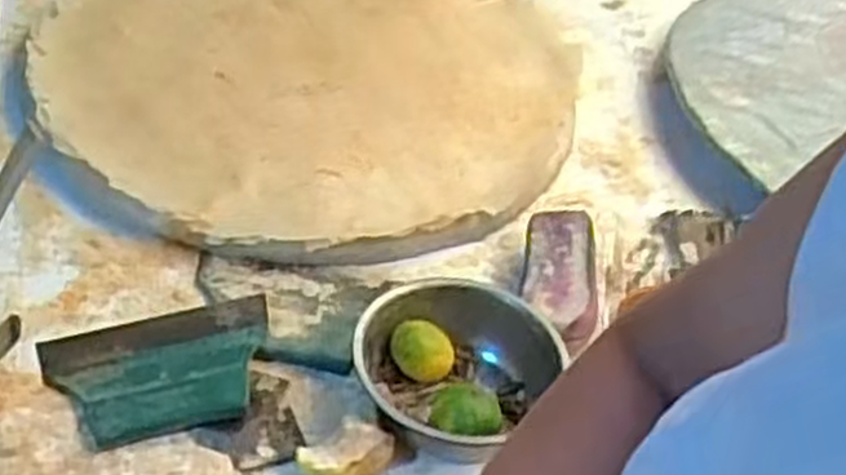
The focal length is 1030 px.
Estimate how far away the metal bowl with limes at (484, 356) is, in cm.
83.4
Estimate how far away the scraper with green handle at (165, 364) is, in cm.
84.8
